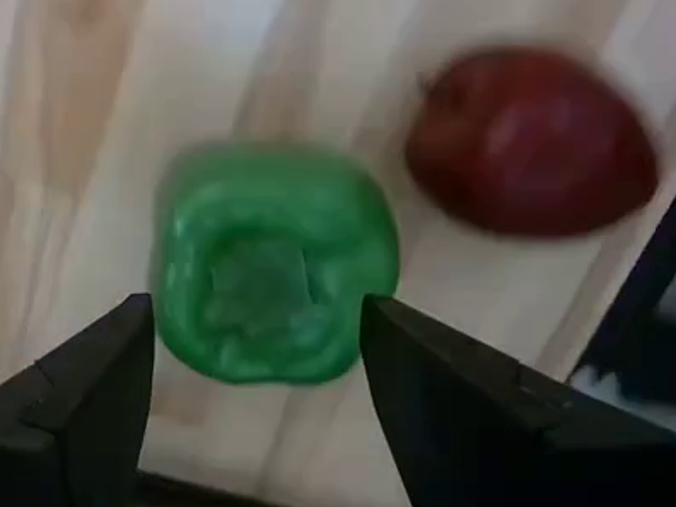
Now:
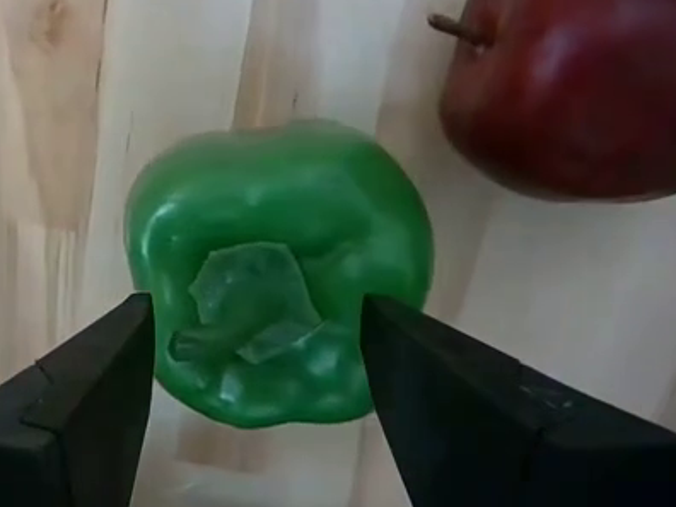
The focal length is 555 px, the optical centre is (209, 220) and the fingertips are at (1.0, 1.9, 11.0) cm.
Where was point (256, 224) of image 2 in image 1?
[274, 224]
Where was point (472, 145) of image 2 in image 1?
[425, 180]
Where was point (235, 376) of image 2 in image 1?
[234, 343]
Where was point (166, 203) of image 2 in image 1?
[201, 197]
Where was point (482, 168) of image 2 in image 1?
[429, 196]
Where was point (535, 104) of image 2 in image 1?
[486, 168]
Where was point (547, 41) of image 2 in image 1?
[500, 126]
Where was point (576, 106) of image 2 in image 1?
[513, 175]
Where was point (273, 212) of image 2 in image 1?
[288, 217]
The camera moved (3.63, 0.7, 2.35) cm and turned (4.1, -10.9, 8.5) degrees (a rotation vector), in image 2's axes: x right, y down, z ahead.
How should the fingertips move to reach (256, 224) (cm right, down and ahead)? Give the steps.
Same point in image 1: (274, 224)
Lens distortion: small
Without the rotation = (274, 224) rotated by (-4.1, 10.9, -8.5) degrees = (388, 247)
Shift in x = 388 − 256 = 132 px
Pixels from centre = 388 − 209 = 179 px
Depth = (focal length × move right − pixels from centre × move ahead) ÷ shift = (555 × 3.63 − 179 × 2.35) ÷ 132 = (2014.65 − 420.65) ÷ 132 = 1594 ÷ 132 = 12.1 cm
Right of the camera = (x − centre x) × depth ÷ focal length = (256 − 209) × 12.1 ÷ 555 = 1.0 cm
Down from the camera = (y − centre y) × depth ÷ focal length = (224 − 220) × 12.1 ÷ 555 = 0.1 cm
From the fingertips = (right, down, depth) − fingertips = (1.0, 0.1, 12.1) − (1.0, 1.9, 11.0) = (0.0, -1.8, 1.1) cm
Between the fingers? no
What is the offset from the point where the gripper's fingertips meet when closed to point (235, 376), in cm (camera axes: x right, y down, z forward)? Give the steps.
Same point in image 1: (234, 343)
Lens distortion: small
Without the rotation = (234, 343) rotated by (-4.1, 10.9, -8.5) degrees = (365, 376)
Shift in x = 365 − 235 = 130 px
Pixels from centre = 365 − 209 = 156 px
Depth = (focal length × move right − pixels from centre × move ahead) ÷ shift = (555 × 3.63 − 156 × 2.35) ÷ 130 = (2014.65 − 366.6) ÷ 130 = 1648.05 ÷ 130 = 12.7 cm
Right of the camera = (x − centre x) × depth ÷ focal length = (235 − 209) × 12.7 ÷ 555 = 0.6 cm
Down from the camera = (y − centre y) × depth ÷ focal length = (376 − 220) × 12.7 ÷ 555 = 3.6 cm
From the fingertips = (right, down, depth) − fingertips = (0.6, 3.6, 12.7) − (1.0, 1.9, 11.0) = (-0.4, 1.7, 1.7) cm
Between the fingers? no
